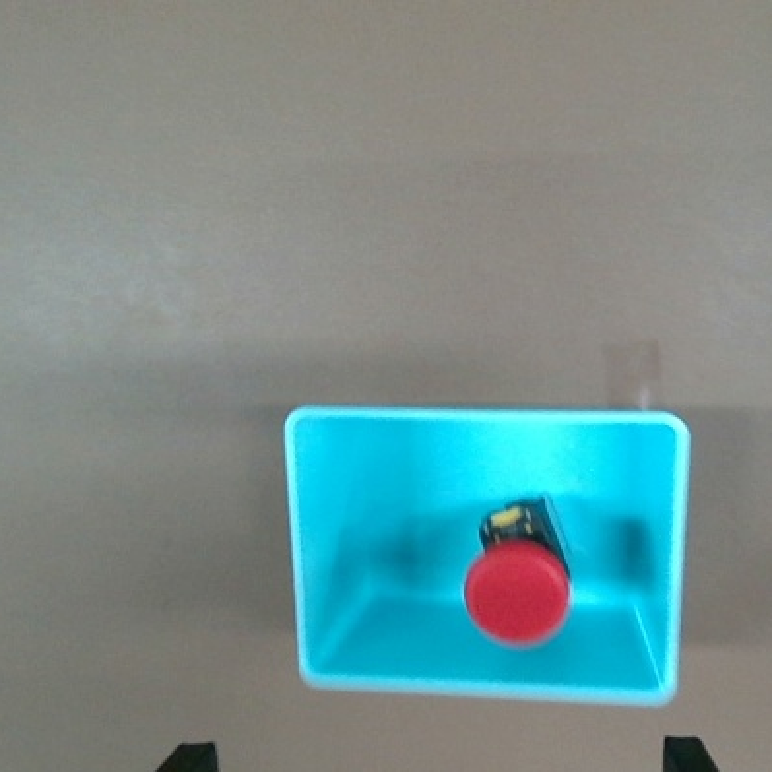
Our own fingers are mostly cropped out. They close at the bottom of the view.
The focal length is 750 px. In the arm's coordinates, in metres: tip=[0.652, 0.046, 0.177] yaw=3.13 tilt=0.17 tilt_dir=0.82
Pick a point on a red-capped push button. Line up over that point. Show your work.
Red-capped push button: at (513, 594)
Going straight down, the gripper lands at: (498, 585)
Gap right in the picture ~ 0.005 m
Gap up in the picture ~ -0.004 m
Picture right, in the arm's axes = (cos(yaw), sin(yaw)) = (cos(3.13), sin(3.13)) = (-1.000, 0.012)
Picture up, in the arm's axes = (-sin(yaw), cos(yaw)) = (-0.012, -1.000)
Move = gap right * picture right + gap up * picture up = 0.005 * (-1.000, 0.012) + (-0.004) * (-0.012, -1.000) = (-0.005, 0.004) m
New position = tip + move = (0.652, 0.046) + (-0.005, 0.004) = (0.647, 0.050) m
Length of the move = sqrt((-0.005)**2 + 0.004**2) = 0.006 m
Lined up to begin with (within 0.02 m)? 0.006 < 0.02, so yes
